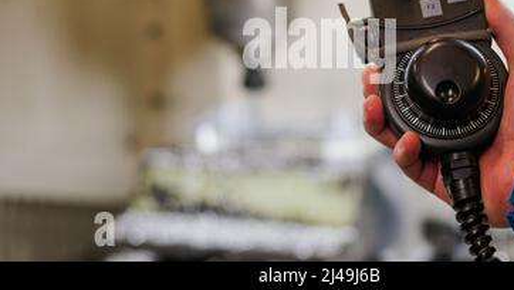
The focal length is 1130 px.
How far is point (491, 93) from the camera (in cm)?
78.4
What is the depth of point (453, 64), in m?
0.769
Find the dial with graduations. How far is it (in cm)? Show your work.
Location: (446, 90)
Endpoints: (391, 94), (500, 87)
Apparent size = √((500 − 391)² + (94 − 87)²) = 109 px
Actual size ≈ 7.5 cm
Distance = focal length × actual size / apparent size = 1130 × 7.5 / 109 = 77.8 cm
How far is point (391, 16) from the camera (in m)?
0.807
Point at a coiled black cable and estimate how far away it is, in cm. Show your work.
Location: (469, 202)
Endpoints: (455, 152), (484, 260)
Apparent size = √((484 − 455)² + (260 − 152)²) = 112 px
Actual size ≈ 7.8 cm
Distance = focal length × actual size / apparent size = 1130 × 7.8 / 112 = 78.7 cm
